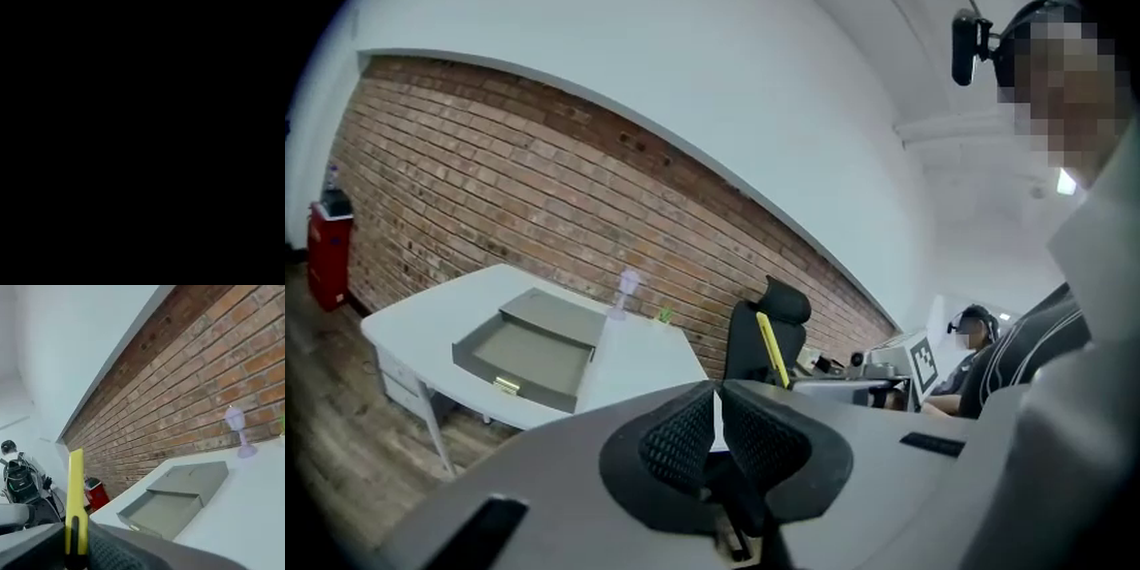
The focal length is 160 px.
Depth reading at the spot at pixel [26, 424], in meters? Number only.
2.12
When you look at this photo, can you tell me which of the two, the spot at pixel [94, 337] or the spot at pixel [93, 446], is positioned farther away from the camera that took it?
spot at pixel [93, 446]
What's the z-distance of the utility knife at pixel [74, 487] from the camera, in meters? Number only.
0.10
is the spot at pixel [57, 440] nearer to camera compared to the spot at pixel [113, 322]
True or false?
False
